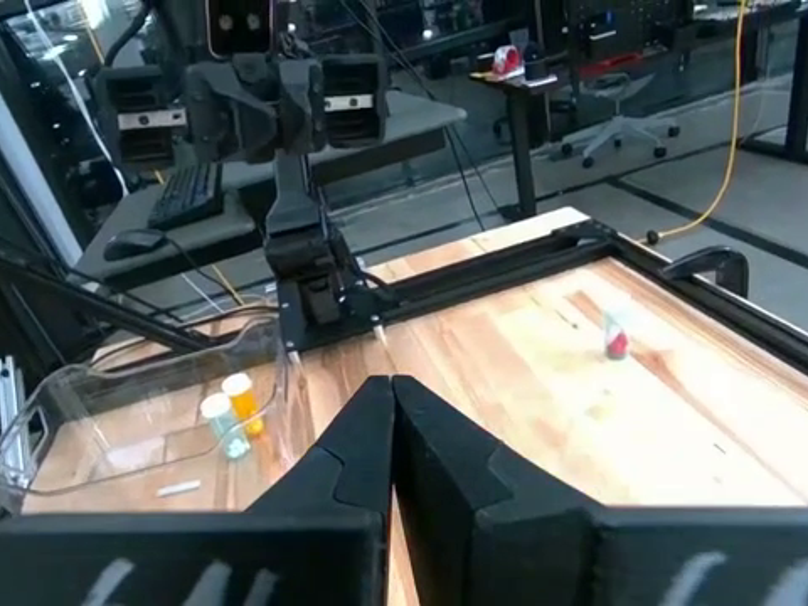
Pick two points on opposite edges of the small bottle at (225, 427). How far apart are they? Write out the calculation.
Real size ~ 6.8 cm
Endpoints: (210, 396), (240, 456)
Size in pixels = sqrt((240 - 210)**2 + (456 - 396)**2) = 67 px
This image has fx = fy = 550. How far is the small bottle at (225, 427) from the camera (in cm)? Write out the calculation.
Distance = focal length * real size / size in pixels = 550 * 6.8 / 67 = 55.8 cm
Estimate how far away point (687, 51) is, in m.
2.094
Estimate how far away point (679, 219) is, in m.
2.549
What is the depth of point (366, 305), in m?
0.693
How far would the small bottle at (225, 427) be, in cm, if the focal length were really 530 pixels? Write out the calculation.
Distance = focal length * real size / size in pixels = 530 * 6.8 / 67 = 53.8 cm
